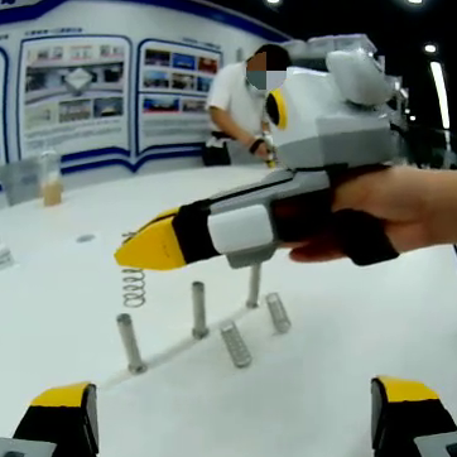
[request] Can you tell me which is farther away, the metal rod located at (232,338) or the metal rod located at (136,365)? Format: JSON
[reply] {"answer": "metal rod located at (232,338)"}
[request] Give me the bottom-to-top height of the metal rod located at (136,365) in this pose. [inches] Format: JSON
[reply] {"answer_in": 2.2}
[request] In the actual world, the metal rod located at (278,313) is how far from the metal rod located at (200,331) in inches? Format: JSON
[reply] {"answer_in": 3.3}
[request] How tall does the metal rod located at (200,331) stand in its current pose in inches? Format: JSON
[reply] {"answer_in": 2.3}
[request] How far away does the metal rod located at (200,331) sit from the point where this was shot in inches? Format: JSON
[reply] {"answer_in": 9.9}
